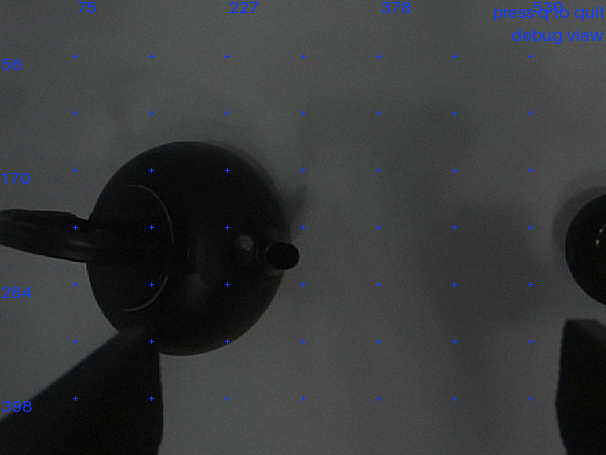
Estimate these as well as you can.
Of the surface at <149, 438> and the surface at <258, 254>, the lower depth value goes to the surface at <149, 438>.
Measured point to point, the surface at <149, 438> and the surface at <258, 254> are 10.2 inches apart.
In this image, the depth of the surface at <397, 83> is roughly 16.4 inches.
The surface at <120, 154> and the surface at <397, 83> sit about 7.9 inches from each other.
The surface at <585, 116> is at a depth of 14.2 inches.
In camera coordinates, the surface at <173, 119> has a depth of 19.8 inches.
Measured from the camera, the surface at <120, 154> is 20.7 inches away.
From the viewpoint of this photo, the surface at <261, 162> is 18.3 inches away.
